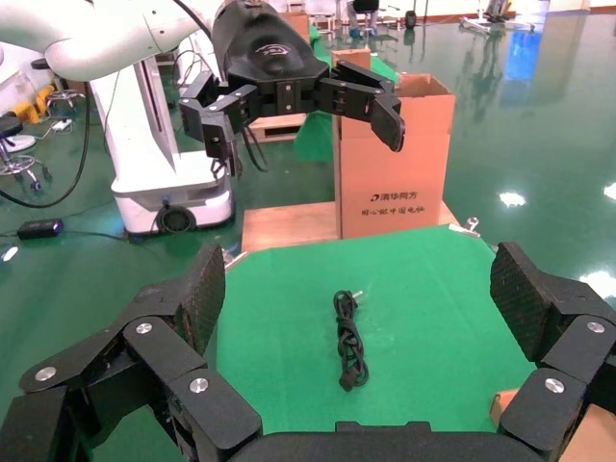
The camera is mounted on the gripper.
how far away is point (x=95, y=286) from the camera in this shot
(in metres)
1.842
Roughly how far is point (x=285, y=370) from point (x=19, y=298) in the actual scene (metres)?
1.610
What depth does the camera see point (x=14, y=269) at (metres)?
1.986
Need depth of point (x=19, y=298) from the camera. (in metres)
1.805
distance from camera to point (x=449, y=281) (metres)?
0.838
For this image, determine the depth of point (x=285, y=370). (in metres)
0.689
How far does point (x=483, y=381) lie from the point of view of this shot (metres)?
0.641
